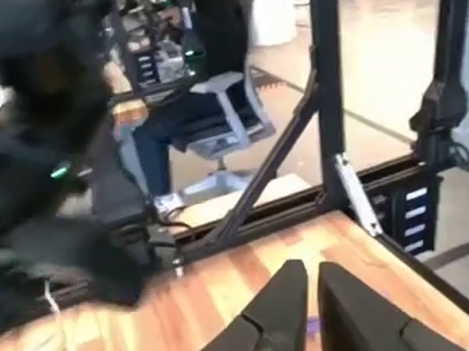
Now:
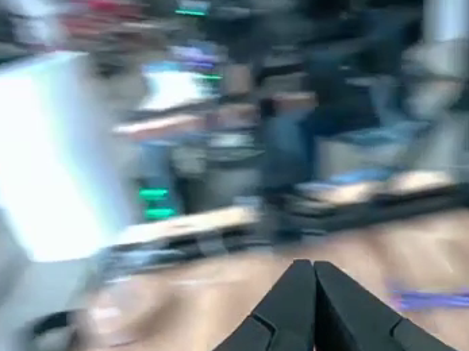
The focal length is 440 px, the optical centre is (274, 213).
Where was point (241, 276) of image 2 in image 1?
[91, 333]
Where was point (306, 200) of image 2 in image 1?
[159, 226]
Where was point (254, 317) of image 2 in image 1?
on the gripper
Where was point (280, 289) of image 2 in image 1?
on the gripper
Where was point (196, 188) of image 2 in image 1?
hidden
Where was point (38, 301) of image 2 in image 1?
out of view
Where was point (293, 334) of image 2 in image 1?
on the gripper
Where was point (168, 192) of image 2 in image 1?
out of view
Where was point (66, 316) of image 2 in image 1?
out of view
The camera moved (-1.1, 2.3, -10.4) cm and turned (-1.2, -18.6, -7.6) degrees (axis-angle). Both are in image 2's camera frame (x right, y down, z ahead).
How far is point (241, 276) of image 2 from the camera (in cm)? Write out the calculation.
In image 1: (91, 333)
Lens distortion: small
Corrected for the turn = (91, 333) rotated by (1.2, 18.6, 7.6) degrees = (231, 300)
Shift in y = 300 - 276 = 24 px
Pixels from centre = 300 - 213 = 87 px
Depth = (focal length * move down - pixels from centre * move ahead) / shift = (440 * 2.3 - 87 * (-10.4)) / 24 = (1012 - (-904.8)) / 24 = 1916.8 / 24 = 79.9 cm
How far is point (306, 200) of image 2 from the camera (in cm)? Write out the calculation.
In image 1: (159, 226)
Lens distortion: small
Corrected for the turn = (159, 226) rotated by (1.2, 18.6, 7.6) degrees = (304, 211)
Shift in y = 211 - 200 = 11 px
Pixels from centre = 211 - 213 = -2 px
Depth = (focal length * move down - pixels from centre * move ahead) / shift = (440 * 2.3 - (-2) * (-10.4)) / 11 = (1012 - 20.8) / 11 = 991.2 / 11 = 90.1 cm
